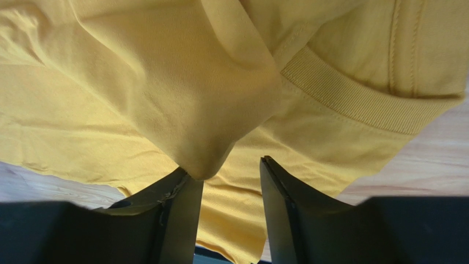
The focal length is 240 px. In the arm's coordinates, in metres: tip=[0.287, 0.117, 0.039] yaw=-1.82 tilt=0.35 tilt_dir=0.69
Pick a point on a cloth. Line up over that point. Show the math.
Cloth: at (154, 85)
Spot straight below the gripper: (240, 135)
Offset right in the image ≈ -0.035 m
Offset up in the image ≈ 0.052 m
Image right, in the arm's axes = (cos(yaw), sin(yaw)) = (cos(-1.82), sin(-1.82)) = (-0.247, -0.969)
Image up, in the arm's axes = (-sin(yaw), cos(yaw)) = (0.969, -0.247)
Move = offset right * image right + offset up * image up = -0.035 * (-0.247, -0.969) + 0.052 * (0.969, -0.247) = (0.059, 0.021) m
Goal = tip + move = (0.287, 0.117) + (0.059, 0.021) = (0.346, 0.138) m
Length of the move = sqrt(0.059^2 + 0.021^2) = 0.063 m
Already lined up (within 0.02 m)? 0.063 >= 0.02, so no
